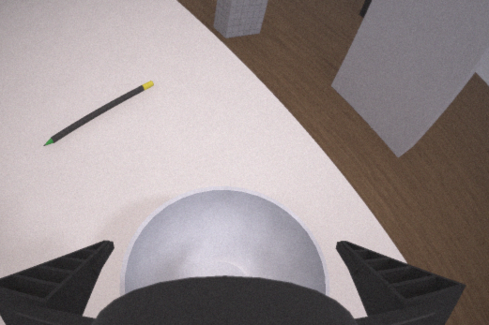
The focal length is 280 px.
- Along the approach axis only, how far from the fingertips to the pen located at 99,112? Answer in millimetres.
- 173 millimetres
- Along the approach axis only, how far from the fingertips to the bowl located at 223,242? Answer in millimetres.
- 81 millimetres
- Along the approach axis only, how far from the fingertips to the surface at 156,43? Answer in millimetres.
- 298 millimetres
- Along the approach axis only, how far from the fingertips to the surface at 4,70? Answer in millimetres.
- 228 millimetres
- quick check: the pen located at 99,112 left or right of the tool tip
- left
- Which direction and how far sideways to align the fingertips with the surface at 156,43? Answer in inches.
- 3.9 inches to the left
